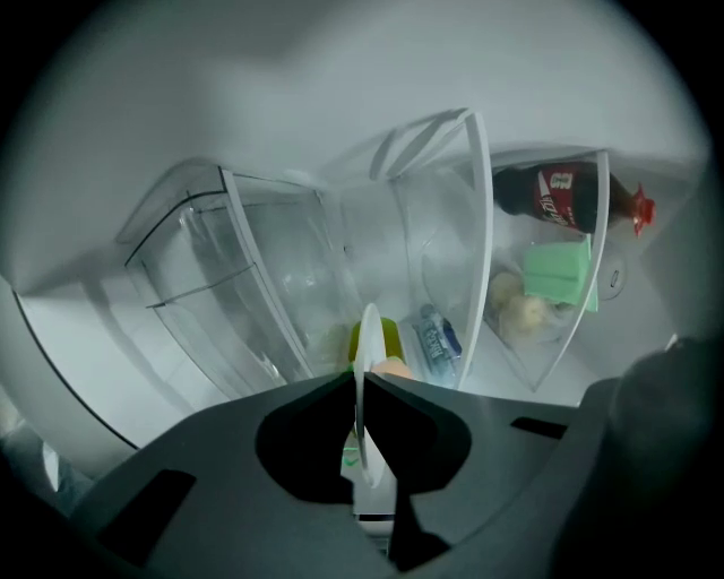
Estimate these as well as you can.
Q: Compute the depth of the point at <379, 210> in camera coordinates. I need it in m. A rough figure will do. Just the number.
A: 0.34
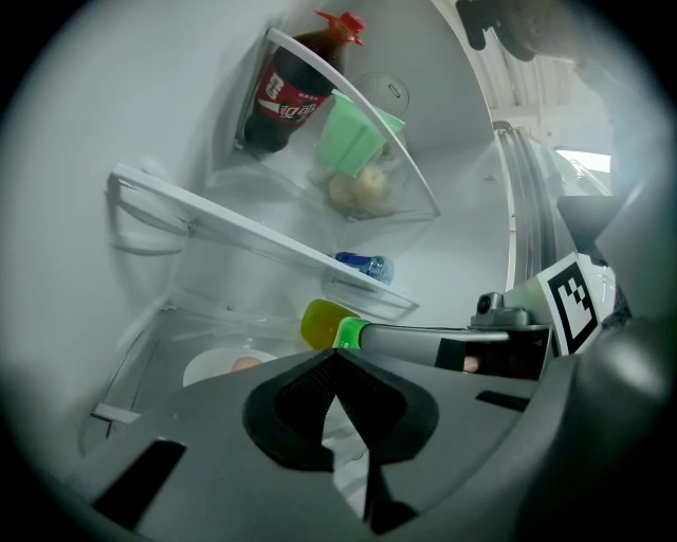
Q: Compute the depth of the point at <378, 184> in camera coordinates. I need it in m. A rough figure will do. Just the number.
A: 0.31
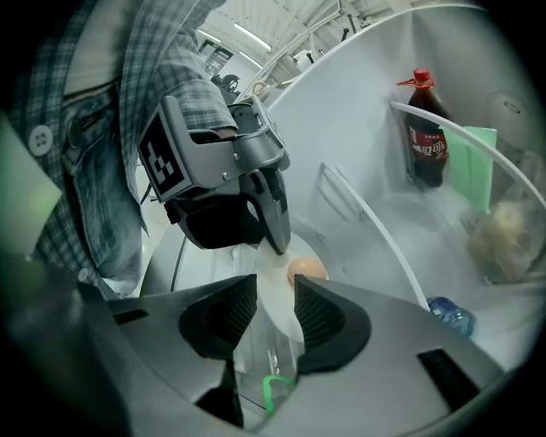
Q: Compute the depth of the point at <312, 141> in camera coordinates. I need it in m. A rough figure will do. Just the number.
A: 0.21
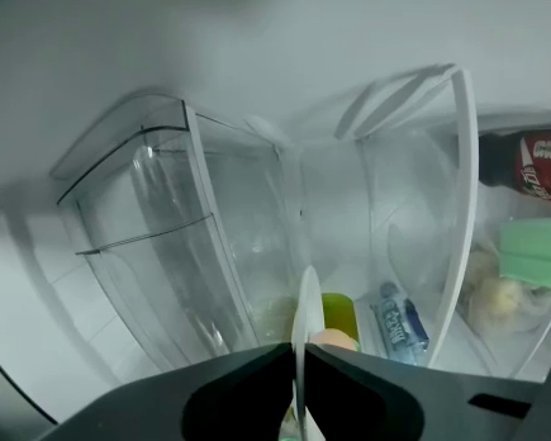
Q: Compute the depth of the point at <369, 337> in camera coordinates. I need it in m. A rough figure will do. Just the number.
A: 0.31
